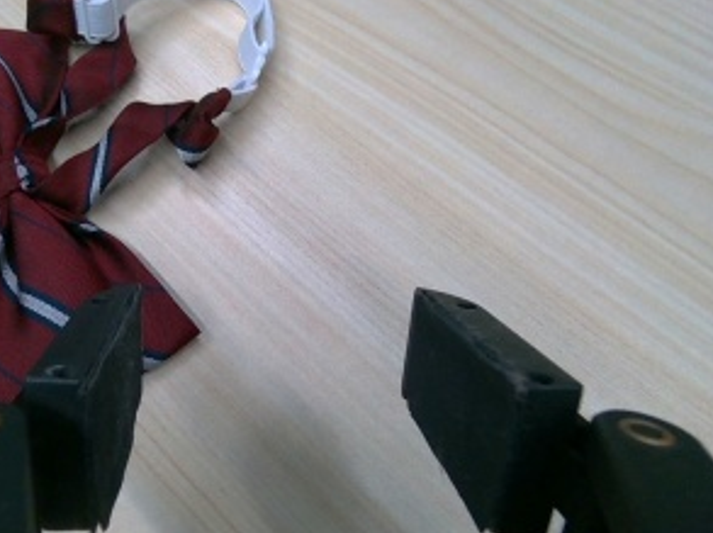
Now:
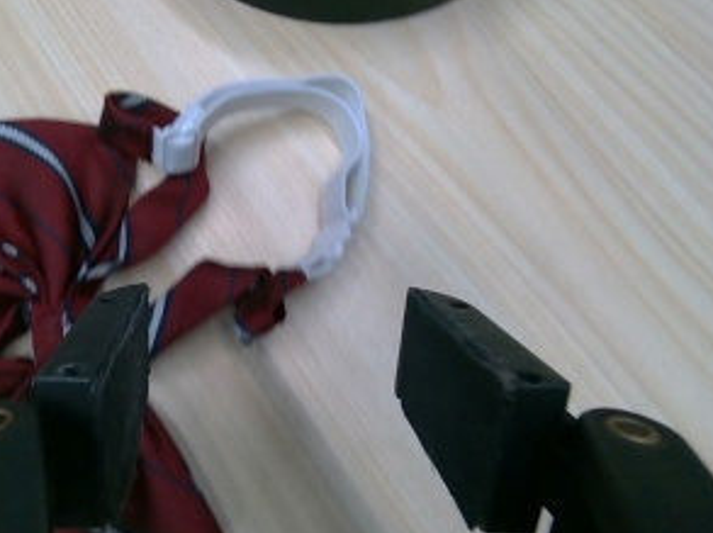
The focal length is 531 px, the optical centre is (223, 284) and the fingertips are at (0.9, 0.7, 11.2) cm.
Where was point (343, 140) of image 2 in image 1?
[246, 6]
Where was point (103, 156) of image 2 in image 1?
[36, 46]
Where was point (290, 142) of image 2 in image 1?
[203, 21]
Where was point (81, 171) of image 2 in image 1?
[16, 58]
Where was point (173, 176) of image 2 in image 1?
[99, 45]
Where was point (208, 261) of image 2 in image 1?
[139, 102]
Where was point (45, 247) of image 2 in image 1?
out of view
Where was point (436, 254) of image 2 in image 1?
[350, 80]
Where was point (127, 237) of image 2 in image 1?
[66, 98]
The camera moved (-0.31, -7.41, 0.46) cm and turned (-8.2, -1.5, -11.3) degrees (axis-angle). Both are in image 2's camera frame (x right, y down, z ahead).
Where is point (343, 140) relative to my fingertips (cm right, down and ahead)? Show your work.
Same point in image 1: (246, 6)
Lens distortion: small
Corrected for the turn = (246, 6) rotated by (8.2, 1.5, 11.3) degrees = (330, -87)
Shift in y = -87 - 140 = -227 px
Pixels from centre = -87 - 284 = -371 px
Depth = (focal length × move down - pixels from centre × move ahead) / shift = (531 × (-7.41) - (-371) × 0.46) / (-227) = (-3934.71 - (-170.66)) / (-227) = -3764.05 / (-227) = 16.6 cm
Right of the camera = (x - centre x) × depth / focal length = (343 - 223) × 16.6 / 531 = 3.8 cm
Down from the camera = (y - centre y) × depth / focal length = (140 - 284) × 16.6 / 531 = -4.5 cm
Offset = (right, down, depth) - fingertips = (3.8, -4.5, 16.6) - (0.9, 0.7, 11.2) = (2.9, -5.2, 5.4) cm
Would the fingertips close on that exact spot? no
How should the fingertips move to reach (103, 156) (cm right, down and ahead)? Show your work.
Same point in image 1: (36, 46)
Lens distortion: small
Corrected for the turn = (36, 46) rotated by (8.2, 1.5, 11.3) degrees = (98, -84)
Shift in y = -84 - 156 = -240 px
Pixels from centre = -84 - 284 = -368 px
Depth = (focal length × move down - pixels from centre × move ahead) / shift = (531 × (-7.41) - (-368) × 0.46) / (-240) = (-3934.71 - (-169.28)) / (-240) = -3765.43 / (-240) = 15.7 cm
Right of the camera = (x - centre x) × depth / focal length = (103 - 223) × 15.7 / 531 = -3.5 cm
Down from the camera = (y - centre y) × depth / focal length = (156 - 284) × 15.7 / 531 = -3.8 cm
Offset = (right, down, depth) - fingertips = (-3.5, -3.8, 15.7) - (0.9, 0.7, 11.2) = (-4.4, -4.5, 4.5) cm
Would the fingertips close on that exact spot? no
